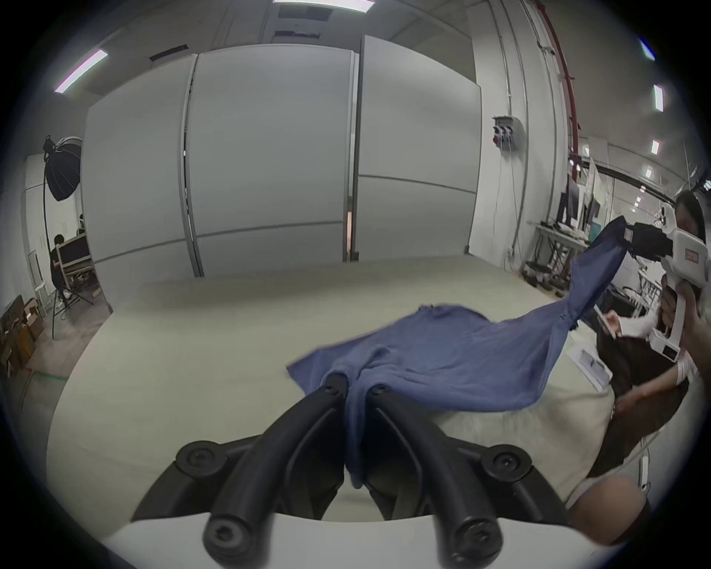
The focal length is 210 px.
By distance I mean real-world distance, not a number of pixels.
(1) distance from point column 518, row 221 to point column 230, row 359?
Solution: 2.627 m
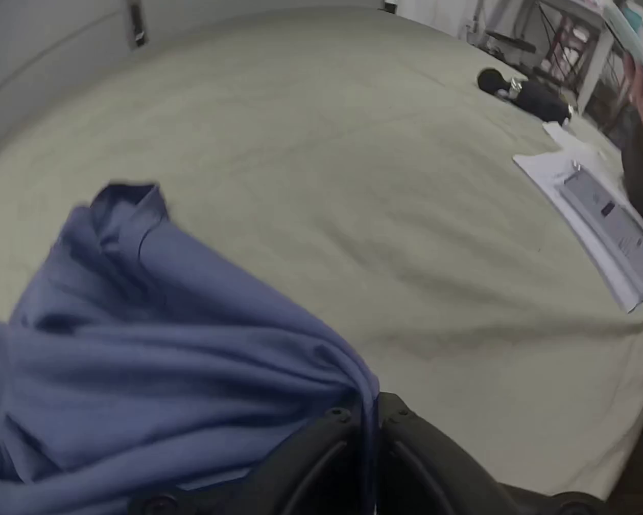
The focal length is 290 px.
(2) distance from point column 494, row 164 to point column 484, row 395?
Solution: 0.222 m
